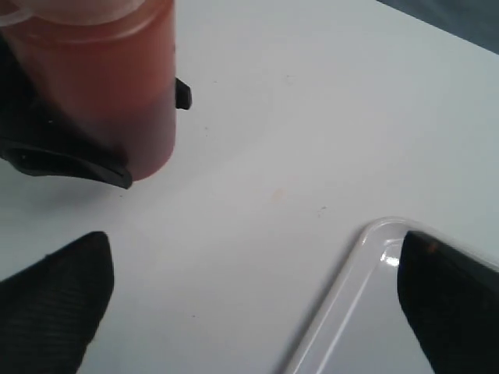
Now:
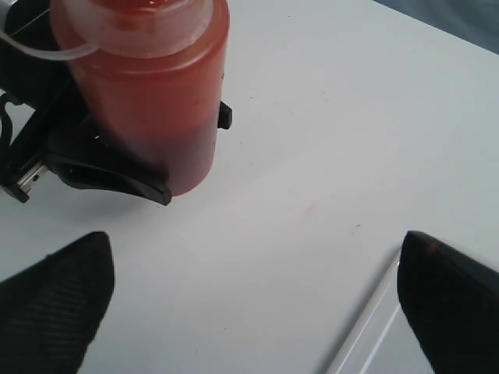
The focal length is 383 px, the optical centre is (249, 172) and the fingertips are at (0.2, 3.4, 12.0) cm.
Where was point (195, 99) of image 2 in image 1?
[145, 72]
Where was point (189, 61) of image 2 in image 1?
[133, 28]
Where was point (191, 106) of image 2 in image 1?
[142, 81]
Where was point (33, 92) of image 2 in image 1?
out of view
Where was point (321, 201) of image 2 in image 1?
[288, 185]
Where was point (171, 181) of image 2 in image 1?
[132, 164]
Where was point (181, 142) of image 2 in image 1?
[136, 121]
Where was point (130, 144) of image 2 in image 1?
[82, 124]
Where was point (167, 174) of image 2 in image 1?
[126, 156]
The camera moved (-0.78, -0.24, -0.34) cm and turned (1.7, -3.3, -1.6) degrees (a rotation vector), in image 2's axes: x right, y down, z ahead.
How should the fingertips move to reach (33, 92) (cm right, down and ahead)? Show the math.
Same point in image 1: out of view, so can't triangulate
Depth by eye ≈ 23.9 cm
Right of the camera ≈ -13.3 cm
Down from the camera ≈ -4.9 cm
Offset = (right, down, depth) - fingertips = (-13.3, -4.9, 23.9) - (0.2, 3.4, 12.0) = (-13.5, -8.3, 11.9) cm
Between the fingers? no
